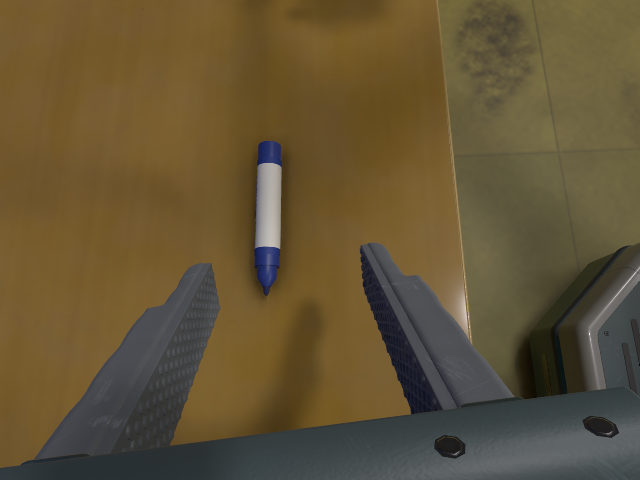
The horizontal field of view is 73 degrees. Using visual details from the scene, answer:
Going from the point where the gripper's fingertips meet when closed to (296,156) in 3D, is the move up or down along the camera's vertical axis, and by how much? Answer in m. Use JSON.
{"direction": "up", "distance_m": 0.083}

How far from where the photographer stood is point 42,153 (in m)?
0.356

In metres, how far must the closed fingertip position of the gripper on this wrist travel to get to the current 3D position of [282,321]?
0.107

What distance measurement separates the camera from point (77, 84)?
37.2 centimetres

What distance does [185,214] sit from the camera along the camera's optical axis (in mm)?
333

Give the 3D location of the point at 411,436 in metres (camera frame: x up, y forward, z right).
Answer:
(-0.032, 0.071, 0.015)

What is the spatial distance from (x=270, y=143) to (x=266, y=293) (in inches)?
4.39

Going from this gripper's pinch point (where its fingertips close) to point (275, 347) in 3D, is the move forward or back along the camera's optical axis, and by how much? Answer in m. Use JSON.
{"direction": "forward", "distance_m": 0.094}

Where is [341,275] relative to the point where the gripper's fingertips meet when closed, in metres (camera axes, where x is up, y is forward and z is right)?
(-0.008, 0.104, 0.030)

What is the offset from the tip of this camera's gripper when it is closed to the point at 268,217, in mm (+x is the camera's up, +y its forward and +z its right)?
(34, 101, -22)

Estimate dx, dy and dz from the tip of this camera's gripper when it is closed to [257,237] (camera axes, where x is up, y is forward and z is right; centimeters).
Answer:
(1.9, 10.0, -3.0)

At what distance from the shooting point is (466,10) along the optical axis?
4.102 ft

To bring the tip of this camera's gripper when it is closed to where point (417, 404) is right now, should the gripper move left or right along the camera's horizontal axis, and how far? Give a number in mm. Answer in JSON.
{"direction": "right", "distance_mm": 40}

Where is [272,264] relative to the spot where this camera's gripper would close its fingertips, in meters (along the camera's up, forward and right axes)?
(0.001, 0.093, -0.018)

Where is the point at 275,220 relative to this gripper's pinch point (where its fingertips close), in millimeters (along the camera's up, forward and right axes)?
(31, 103, -17)

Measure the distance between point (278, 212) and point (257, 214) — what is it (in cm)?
1.5

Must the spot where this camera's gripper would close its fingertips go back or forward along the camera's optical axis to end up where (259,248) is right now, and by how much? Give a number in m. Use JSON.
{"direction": "forward", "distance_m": 0.096}

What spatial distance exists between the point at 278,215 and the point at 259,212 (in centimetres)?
1.4

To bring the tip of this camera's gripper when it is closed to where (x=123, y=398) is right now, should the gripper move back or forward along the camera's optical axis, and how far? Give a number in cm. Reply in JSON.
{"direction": "back", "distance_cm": 10.0}

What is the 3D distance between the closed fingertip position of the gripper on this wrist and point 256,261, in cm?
10.0
